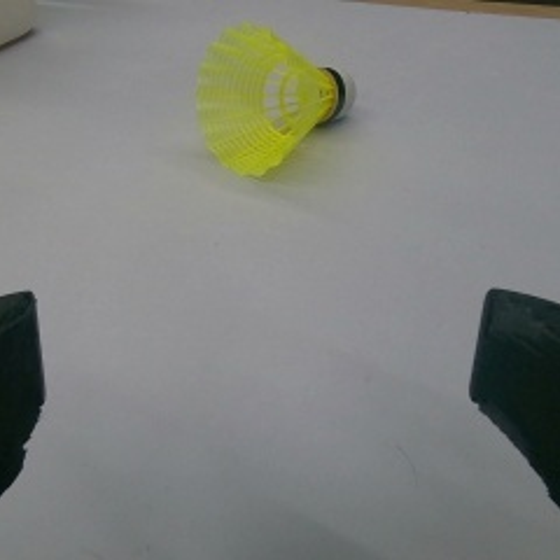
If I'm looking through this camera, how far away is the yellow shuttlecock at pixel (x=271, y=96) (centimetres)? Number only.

26.0

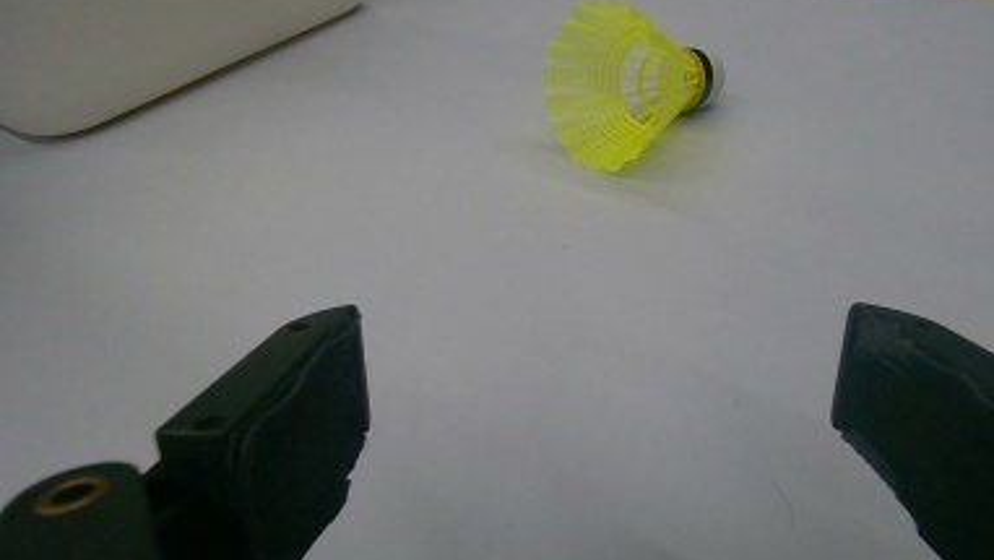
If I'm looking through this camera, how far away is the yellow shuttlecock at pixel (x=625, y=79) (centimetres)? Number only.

25.6

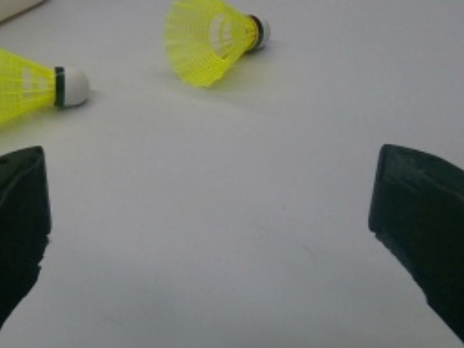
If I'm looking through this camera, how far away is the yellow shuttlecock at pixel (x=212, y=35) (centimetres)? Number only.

30.0

